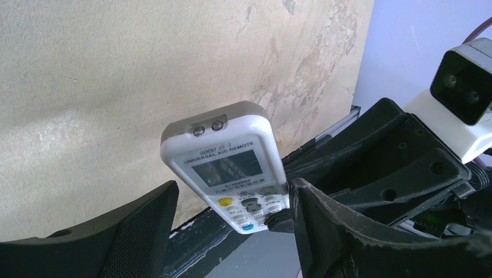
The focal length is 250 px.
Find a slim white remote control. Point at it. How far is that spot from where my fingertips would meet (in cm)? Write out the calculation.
Where the fingertips would meet: pixel (236, 182), depth ~ 14.8 cm
Slim white remote control: pixel (219, 152), depth ~ 10.5 cm
Forward = object depth - fingertip depth = 10.5 - 14.8 = -4.3 cm
Right of the fingertips ~ -0.5 cm
Down from the fingertips ~ -2.0 cm
Straight-line distance = sqrt(forward**2 + right**2 + down**2) = sqrt((-4.3)**2 + (-0.5)**2 + (-2.0)**2) = 4.8 cm
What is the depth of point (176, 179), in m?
0.273
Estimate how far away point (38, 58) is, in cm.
15.2
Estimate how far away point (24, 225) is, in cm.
17.5
